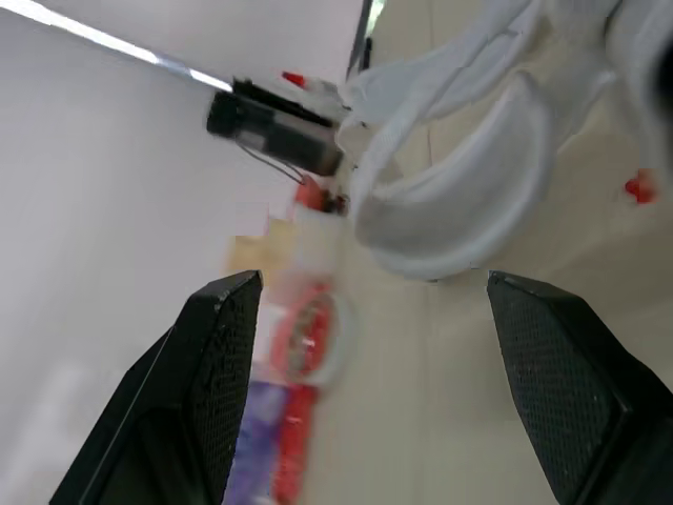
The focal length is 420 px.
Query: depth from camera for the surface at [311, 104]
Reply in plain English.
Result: The depth is 575 millimetres.
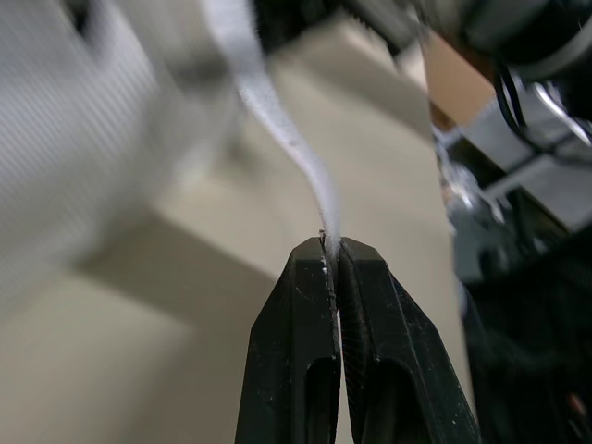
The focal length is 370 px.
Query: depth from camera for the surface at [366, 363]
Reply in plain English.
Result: The depth is 61 millimetres.
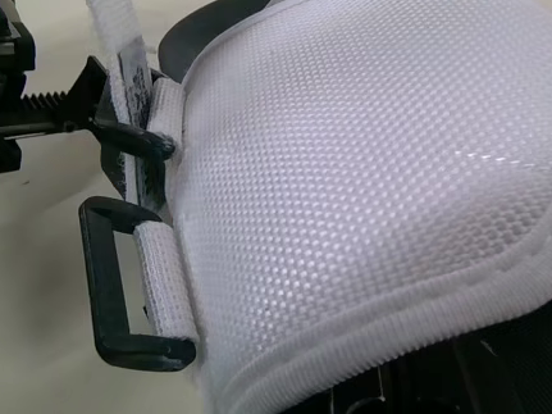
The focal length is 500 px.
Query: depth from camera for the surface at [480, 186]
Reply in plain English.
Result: The depth is 62 millimetres.
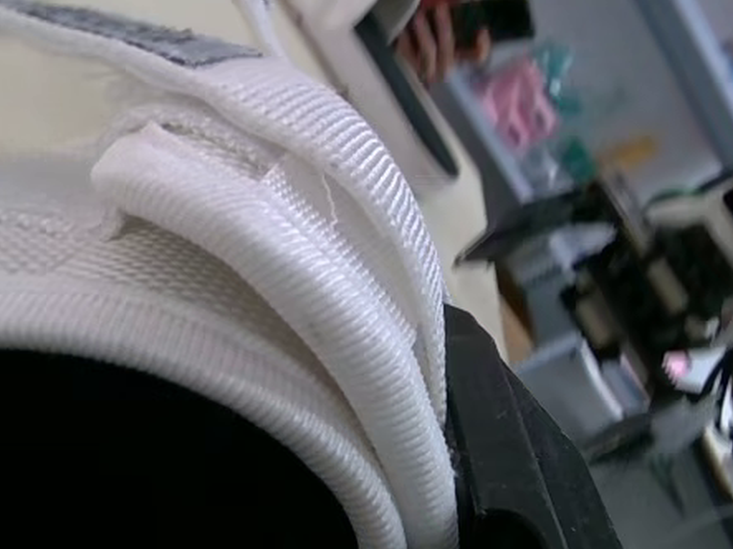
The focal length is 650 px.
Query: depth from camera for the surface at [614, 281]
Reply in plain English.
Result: The depth is 267 millimetres.
